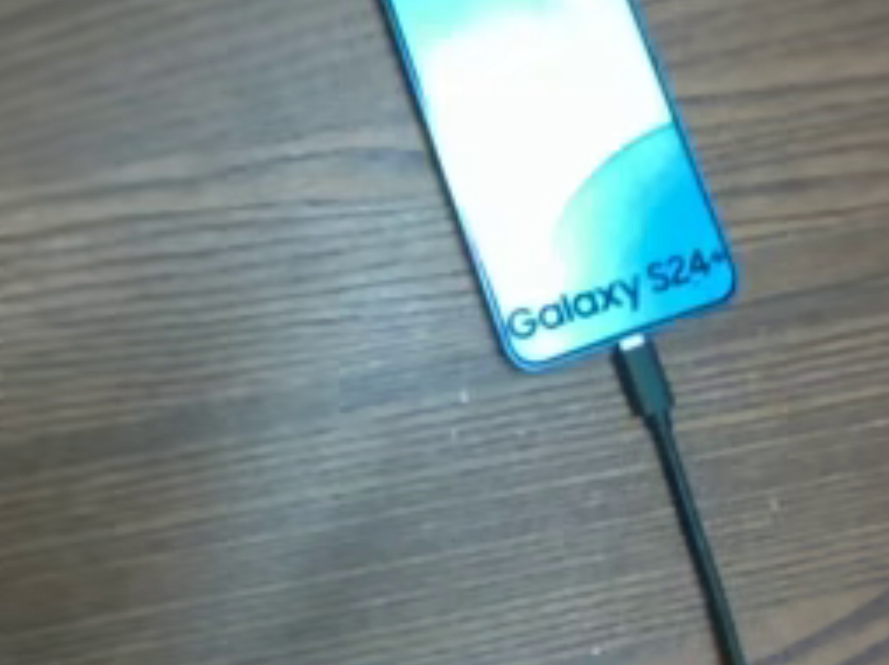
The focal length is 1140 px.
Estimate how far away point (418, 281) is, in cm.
34.0
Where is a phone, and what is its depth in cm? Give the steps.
Pixel: (544, 106)
Endpoints: (431, 135), (652, 57)
Apparent size = sqrt((652 - 431)^2 + (135 - 57)^2) = 234 px
Real size: about 7.4 cm
Distance from the camera = focal length * real size / apparent size = 1140 * 7.4 / 234 = 36.1 cm
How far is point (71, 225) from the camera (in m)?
0.333
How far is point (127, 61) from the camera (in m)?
0.345
